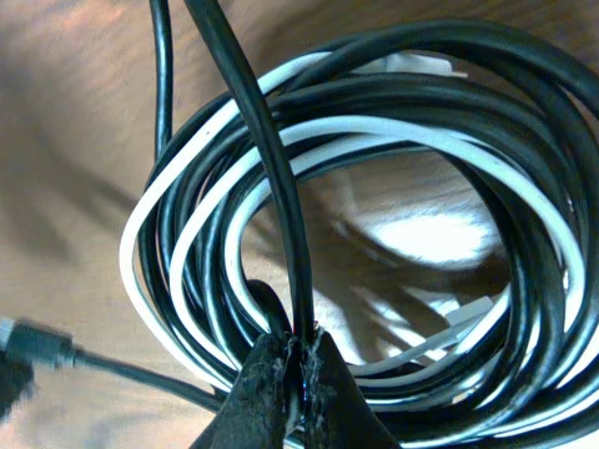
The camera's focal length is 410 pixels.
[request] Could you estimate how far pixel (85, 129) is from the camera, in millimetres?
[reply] 171 millimetres.
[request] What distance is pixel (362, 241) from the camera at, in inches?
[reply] 5.3 inches.
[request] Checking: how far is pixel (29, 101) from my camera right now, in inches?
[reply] 7.1 inches.
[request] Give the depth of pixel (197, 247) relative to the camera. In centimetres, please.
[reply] 10.8 centimetres.
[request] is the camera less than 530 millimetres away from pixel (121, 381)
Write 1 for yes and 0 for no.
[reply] 1
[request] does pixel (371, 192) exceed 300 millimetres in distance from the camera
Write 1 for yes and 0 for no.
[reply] 0
